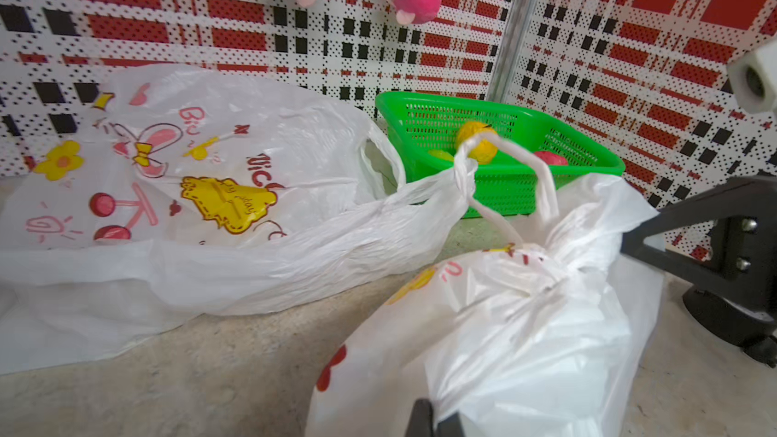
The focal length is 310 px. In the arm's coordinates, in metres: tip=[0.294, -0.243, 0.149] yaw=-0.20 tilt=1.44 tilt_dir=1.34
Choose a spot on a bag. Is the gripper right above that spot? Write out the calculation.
Bag: at (511, 336)
Spot straight below the gripper: (431, 413)
Offset right in the image ≈ 0.023 m
Offset up in the image ≈ 0.017 m
Image right, in the arm's axes = (cos(yaw), sin(yaw)) = (cos(-0.20), sin(-0.20)) = (0.980, -0.199)
Image up, in the arm's axes = (-sin(yaw), cos(yaw)) = (0.199, 0.980)
Move = offset right × image right + offset up × image up = 0.023 × (0.980, -0.199) + 0.017 × (0.199, 0.980) = (0.026, 0.012) m
Target = tip + move = (0.294, -0.243) + (0.026, 0.012) = (0.320, -0.231) m
Length of the move = √(0.026² + 0.012²) = 0.029 m
Lined up (within 0.02 m)? 0.029 ≥ 0.02, so no
